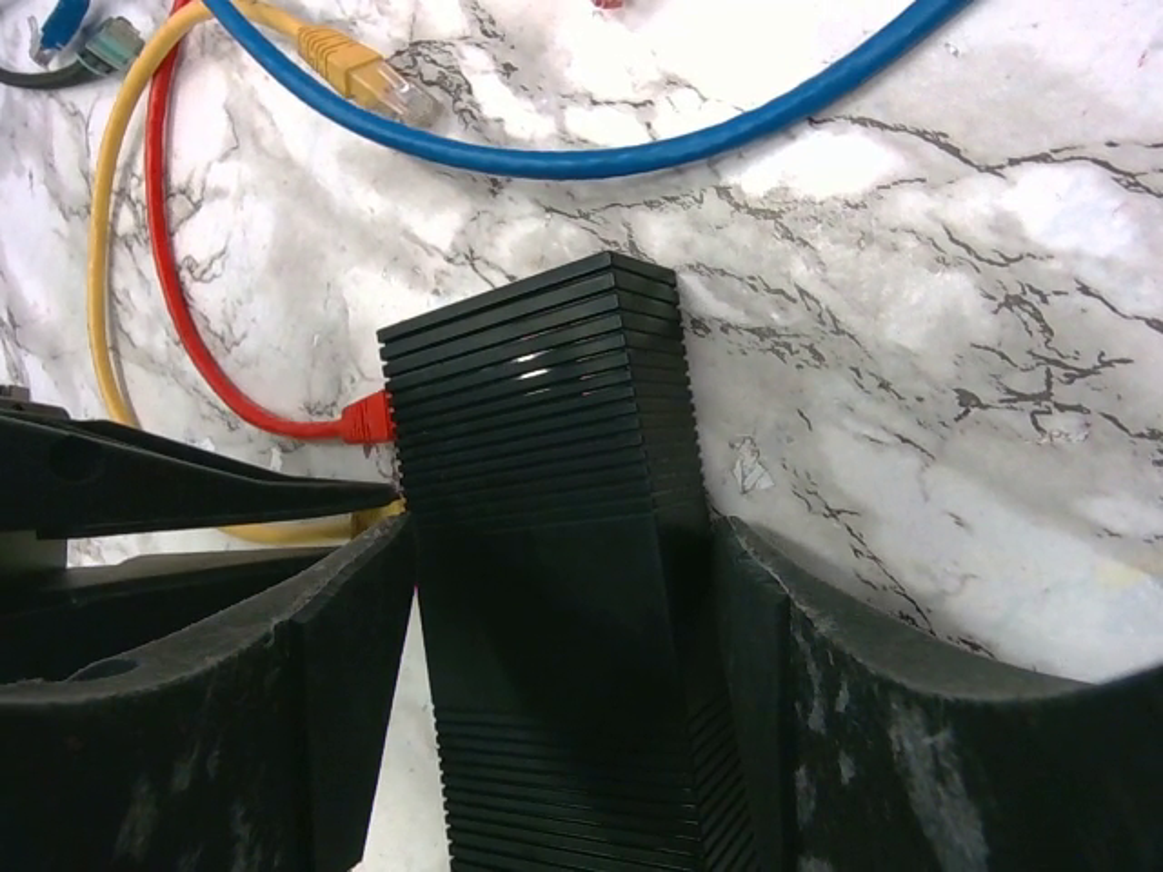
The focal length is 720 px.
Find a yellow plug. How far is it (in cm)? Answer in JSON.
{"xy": [353, 68], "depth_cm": 17.7}
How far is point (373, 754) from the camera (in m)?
0.120
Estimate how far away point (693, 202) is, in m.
0.155
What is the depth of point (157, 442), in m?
0.182
